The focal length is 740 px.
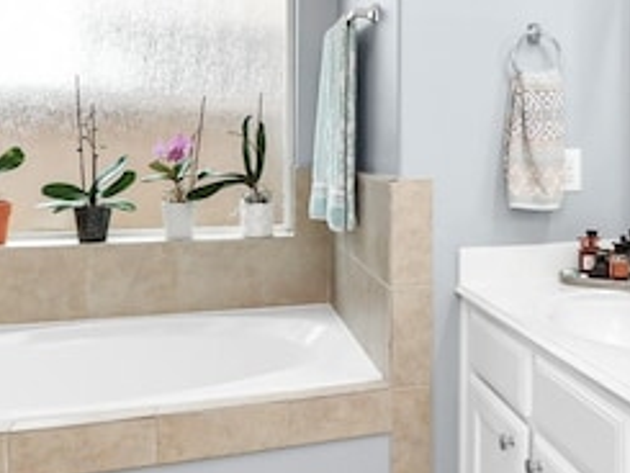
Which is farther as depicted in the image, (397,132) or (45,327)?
(45,327)

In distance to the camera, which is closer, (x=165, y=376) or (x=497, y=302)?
(x=497, y=302)

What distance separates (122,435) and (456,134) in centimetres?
111

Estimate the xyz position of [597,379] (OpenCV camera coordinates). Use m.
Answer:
(0.47, 0.24, 1.17)

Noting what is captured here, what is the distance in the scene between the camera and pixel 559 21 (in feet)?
6.36

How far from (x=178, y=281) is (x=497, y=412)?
1582 mm

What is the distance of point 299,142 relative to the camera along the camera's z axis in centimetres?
309

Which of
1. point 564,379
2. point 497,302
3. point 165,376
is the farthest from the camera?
point 165,376

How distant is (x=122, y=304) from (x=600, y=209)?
1.81m

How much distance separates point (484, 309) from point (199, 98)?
175 cm

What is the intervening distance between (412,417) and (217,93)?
5.45ft

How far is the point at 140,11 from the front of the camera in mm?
3081

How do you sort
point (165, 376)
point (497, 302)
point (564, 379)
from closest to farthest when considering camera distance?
1. point (564, 379)
2. point (497, 302)
3. point (165, 376)

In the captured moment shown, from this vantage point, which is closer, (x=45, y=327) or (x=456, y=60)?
(x=456, y=60)

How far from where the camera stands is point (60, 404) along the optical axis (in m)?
2.80

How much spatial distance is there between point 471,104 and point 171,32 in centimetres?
158

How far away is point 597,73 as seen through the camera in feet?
6.46

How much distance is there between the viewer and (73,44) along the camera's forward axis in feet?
10.1

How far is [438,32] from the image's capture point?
191 cm

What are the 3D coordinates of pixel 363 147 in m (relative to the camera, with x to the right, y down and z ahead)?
(0.17, -0.30, 2.44)

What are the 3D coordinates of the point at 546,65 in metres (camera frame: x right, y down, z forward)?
(0.64, -0.48, 1.94)

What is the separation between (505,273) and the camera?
1985 millimetres

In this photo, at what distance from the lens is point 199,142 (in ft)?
10.3
